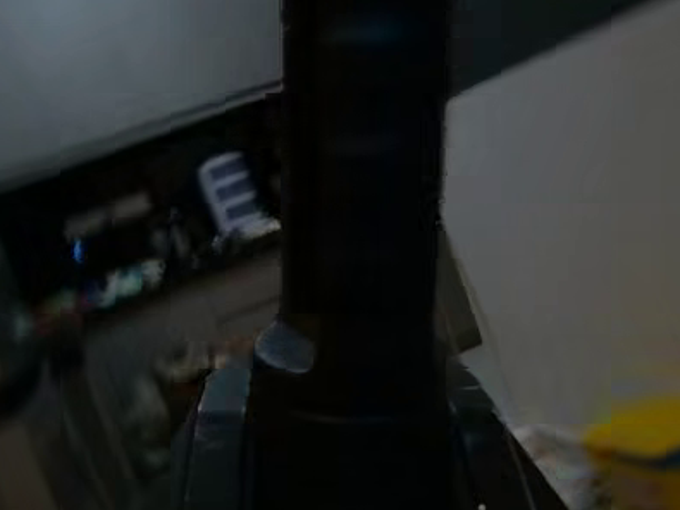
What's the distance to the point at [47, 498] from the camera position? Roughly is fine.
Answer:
79 centimeters.
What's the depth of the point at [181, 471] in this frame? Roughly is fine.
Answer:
7 centimeters.
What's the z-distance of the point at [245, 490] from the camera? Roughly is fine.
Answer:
7 centimeters.
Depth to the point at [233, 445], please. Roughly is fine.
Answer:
7 centimeters.
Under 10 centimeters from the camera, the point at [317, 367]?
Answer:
Yes.
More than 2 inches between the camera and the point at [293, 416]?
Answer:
Yes.
